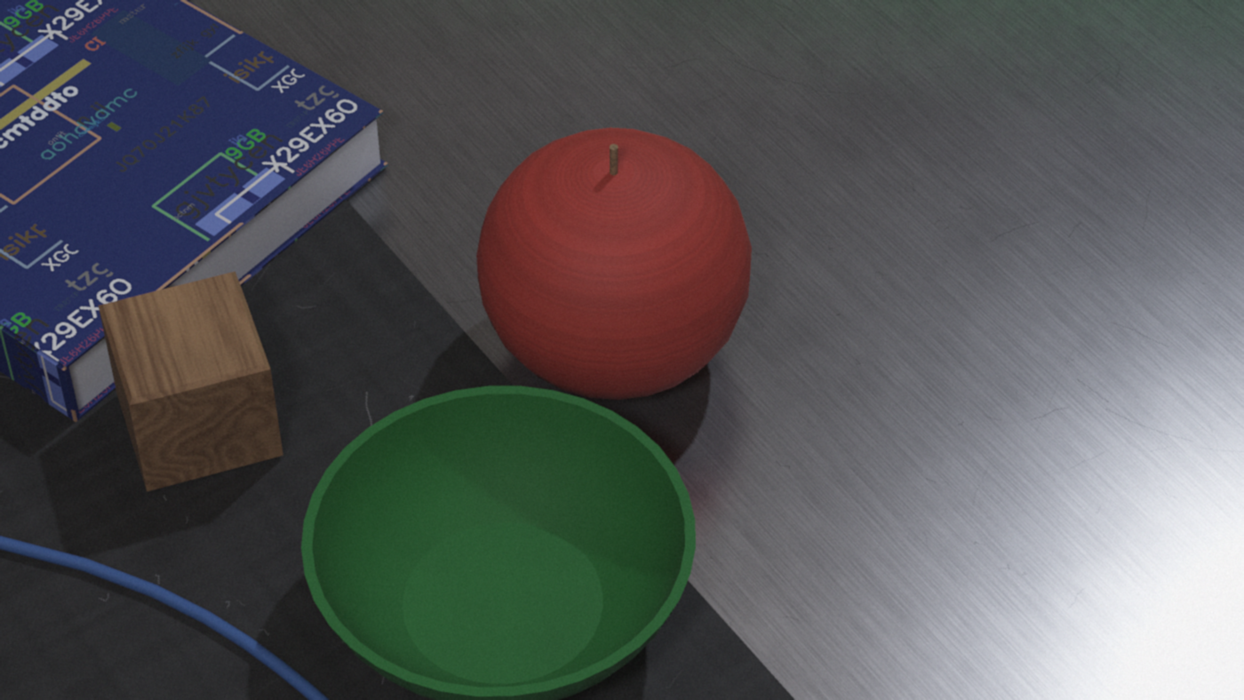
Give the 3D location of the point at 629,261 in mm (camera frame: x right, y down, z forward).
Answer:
(2, -25, 781)

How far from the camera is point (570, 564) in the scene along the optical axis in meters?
0.786

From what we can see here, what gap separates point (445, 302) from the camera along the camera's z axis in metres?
0.863

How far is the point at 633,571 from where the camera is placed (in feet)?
2.543

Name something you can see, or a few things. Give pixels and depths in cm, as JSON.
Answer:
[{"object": "cube", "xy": [192, 380], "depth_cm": 78.3}]

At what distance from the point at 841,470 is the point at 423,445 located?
5.00 inches

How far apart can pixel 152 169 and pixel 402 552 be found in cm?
16.7

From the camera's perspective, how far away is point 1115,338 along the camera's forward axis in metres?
0.852

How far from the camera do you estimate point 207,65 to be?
90.0 centimetres

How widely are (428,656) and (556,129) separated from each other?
224 mm

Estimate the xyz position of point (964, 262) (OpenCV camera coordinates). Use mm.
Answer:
(111, -28, 875)

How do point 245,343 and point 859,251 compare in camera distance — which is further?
point 859,251

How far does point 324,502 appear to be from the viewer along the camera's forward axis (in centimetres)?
76.4

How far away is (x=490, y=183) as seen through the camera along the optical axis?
35.40 inches

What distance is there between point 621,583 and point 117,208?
21.0 centimetres

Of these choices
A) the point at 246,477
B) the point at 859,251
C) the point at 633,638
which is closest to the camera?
the point at 633,638

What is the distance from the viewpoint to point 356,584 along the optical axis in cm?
76.8

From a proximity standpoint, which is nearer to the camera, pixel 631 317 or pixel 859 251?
pixel 631 317
